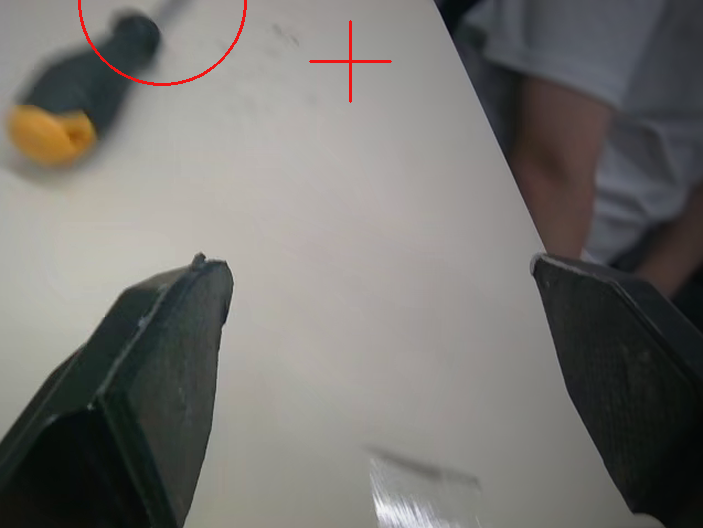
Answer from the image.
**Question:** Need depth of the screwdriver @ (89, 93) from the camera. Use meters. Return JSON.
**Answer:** {"estimate_m": 0.163}

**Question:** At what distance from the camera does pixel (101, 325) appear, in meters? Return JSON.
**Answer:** {"estimate_m": 0.062}

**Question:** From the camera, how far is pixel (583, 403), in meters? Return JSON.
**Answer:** {"estimate_m": 0.078}

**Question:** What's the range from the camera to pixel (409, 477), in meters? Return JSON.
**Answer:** {"estimate_m": 0.135}

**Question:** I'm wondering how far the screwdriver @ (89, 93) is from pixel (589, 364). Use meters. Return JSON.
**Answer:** {"estimate_m": 0.186}

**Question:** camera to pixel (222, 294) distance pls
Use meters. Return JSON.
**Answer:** {"estimate_m": 0.095}

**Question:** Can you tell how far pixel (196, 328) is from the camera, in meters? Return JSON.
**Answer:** {"estimate_m": 0.077}

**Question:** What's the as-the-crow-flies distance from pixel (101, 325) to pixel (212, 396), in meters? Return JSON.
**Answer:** {"estimate_m": 0.030}

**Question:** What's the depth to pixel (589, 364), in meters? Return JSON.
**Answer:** {"estimate_m": 0.076}

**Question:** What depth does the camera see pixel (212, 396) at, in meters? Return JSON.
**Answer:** {"estimate_m": 0.085}

